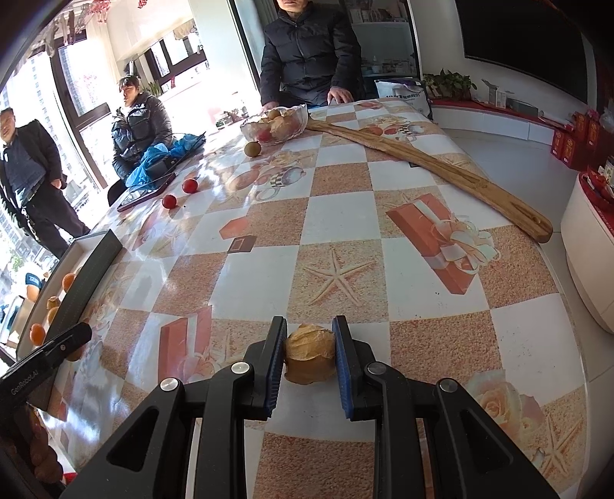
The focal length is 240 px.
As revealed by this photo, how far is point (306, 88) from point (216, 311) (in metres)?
1.203

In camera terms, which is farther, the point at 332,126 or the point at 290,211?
the point at 332,126

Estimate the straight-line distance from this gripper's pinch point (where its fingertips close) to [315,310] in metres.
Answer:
0.014

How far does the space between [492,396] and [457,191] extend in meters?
0.172

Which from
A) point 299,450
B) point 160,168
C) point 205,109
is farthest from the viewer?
point 205,109

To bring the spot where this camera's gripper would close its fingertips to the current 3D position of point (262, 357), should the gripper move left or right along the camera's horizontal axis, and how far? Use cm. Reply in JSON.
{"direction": "left", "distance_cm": 1.9}

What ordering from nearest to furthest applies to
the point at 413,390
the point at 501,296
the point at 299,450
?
the point at 413,390
the point at 299,450
the point at 501,296

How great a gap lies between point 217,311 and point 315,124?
1.211ft

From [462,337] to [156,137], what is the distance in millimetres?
1611

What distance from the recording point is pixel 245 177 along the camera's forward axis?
11.61 inches

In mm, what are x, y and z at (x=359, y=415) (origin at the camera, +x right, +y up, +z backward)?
(15, -47, -61)

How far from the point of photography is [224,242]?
0.208m

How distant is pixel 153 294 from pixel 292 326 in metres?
0.142

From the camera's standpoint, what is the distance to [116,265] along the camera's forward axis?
9.49 inches

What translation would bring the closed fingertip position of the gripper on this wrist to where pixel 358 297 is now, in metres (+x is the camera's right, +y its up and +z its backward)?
(0.028, 0.016, -0.010)

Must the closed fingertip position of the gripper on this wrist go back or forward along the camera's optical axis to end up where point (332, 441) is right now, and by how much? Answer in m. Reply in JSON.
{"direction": "back", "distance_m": 0.041}

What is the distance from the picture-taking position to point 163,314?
165 millimetres

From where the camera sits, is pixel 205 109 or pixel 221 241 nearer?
pixel 221 241

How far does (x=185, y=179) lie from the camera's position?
0.367 m

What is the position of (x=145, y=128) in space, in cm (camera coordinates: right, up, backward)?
(-99.9, 81.4, -101.3)

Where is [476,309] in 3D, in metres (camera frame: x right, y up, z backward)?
(0.097, -0.028, -0.111)

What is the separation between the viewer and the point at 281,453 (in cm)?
8.7

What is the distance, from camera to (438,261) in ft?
0.462

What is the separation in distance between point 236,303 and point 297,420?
89mm

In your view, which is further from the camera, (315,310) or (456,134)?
(456,134)

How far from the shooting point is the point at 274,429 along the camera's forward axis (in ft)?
0.318

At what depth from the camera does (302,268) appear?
0.164 m
